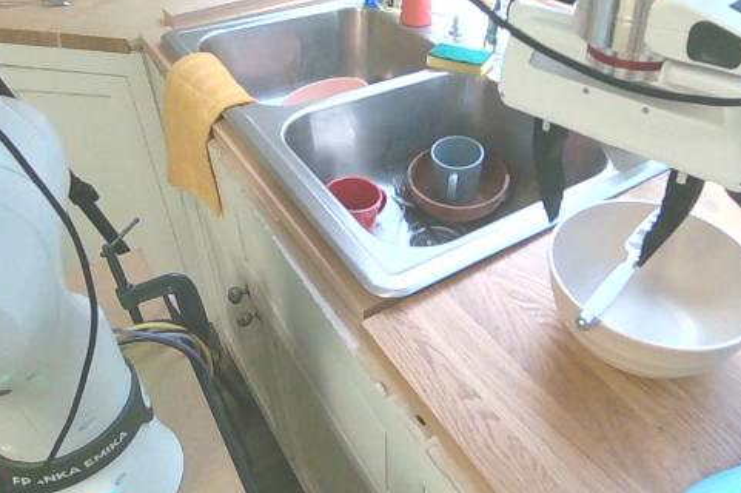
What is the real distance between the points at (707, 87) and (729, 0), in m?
0.050
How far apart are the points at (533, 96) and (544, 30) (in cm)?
5.3
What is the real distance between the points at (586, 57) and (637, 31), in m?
0.062
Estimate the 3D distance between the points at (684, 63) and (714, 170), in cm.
7.4
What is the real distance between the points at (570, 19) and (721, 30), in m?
0.111
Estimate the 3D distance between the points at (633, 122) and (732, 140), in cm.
6.3
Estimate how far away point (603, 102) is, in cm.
42.4
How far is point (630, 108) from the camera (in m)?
0.411
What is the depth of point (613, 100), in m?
0.417
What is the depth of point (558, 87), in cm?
44.5
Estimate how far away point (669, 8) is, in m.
0.345
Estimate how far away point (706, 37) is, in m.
0.343
